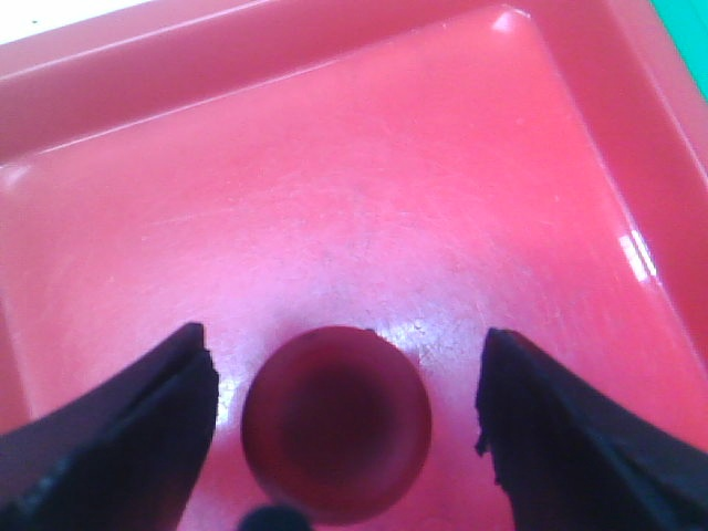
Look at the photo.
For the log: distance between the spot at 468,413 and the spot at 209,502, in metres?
About 0.086 metres
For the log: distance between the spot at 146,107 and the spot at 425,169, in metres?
About 0.103 metres
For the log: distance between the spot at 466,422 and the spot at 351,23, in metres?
About 0.144 metres
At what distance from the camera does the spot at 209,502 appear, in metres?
About 0.169 metres
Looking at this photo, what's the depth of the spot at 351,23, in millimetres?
About 197 millimetres
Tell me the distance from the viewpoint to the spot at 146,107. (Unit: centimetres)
About 19.6 centimetres
